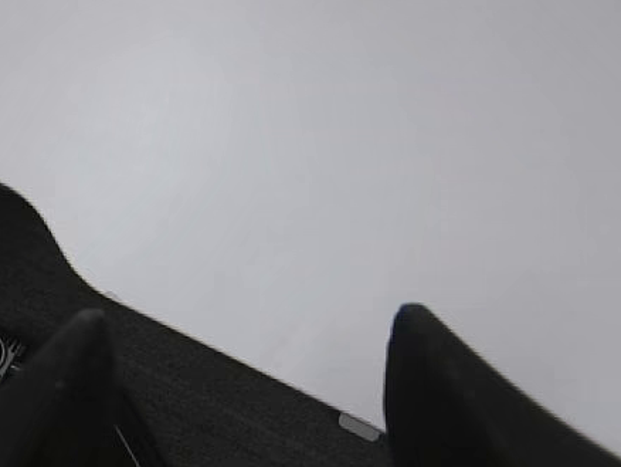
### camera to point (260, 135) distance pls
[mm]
312 millimetres

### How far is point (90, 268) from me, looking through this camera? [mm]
290 millimetres

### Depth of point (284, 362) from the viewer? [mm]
293 millimetres

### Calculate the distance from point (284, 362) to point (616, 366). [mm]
142 millimetres

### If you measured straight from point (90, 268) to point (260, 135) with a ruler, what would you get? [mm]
95 millimetres

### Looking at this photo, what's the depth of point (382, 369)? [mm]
298 millimetres

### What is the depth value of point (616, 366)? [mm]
310 millimetres

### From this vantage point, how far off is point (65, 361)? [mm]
96 millimetres

